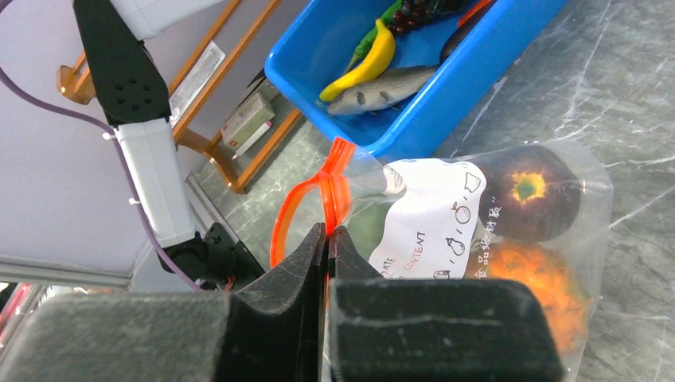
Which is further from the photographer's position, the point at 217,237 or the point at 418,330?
the point at 217,237

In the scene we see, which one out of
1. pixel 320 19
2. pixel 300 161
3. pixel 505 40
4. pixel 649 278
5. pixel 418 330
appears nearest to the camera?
pixel 418 330

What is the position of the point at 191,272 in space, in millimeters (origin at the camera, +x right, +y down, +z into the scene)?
(-232, 127, 524)

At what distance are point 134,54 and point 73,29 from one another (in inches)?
14.68

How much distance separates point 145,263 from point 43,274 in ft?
0.585

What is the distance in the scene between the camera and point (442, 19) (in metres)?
0.530

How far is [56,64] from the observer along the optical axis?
57.2 cm

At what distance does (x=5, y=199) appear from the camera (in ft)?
2.016

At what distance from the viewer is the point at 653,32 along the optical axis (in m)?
0.367

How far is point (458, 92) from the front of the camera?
388mm

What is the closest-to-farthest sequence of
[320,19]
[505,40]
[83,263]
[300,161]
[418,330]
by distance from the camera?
1. [418,330]
2. [505,40]
3. [320,19]
4. [300,161]
5. [83,263]

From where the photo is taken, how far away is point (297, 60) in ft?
1.846

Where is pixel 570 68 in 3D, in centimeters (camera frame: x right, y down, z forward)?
(26.7, -14.2, 40.3)

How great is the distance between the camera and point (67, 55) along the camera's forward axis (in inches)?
22.66

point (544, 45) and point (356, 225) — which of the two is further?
point (544, 45)

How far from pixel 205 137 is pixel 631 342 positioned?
28.21 inches

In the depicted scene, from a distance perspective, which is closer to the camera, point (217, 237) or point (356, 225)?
point (356, 225)

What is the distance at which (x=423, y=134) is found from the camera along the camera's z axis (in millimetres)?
395

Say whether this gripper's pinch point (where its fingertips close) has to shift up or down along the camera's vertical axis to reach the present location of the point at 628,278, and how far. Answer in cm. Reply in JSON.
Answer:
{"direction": "down", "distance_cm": 6.2}

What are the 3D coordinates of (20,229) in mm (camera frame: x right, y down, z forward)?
(-617, 76, 651)

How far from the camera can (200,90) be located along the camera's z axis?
57.3cm

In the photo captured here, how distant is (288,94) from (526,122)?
309mm

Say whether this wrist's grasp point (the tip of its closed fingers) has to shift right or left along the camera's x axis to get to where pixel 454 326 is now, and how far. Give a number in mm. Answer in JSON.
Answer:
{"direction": "right", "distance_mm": 16}

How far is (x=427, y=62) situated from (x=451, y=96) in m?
0.164

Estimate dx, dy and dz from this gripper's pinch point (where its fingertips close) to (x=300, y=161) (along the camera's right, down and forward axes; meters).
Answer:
(-0.070, -0.067, 0.460)

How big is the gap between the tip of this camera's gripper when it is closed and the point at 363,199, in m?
0.025

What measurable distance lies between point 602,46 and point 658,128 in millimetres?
118
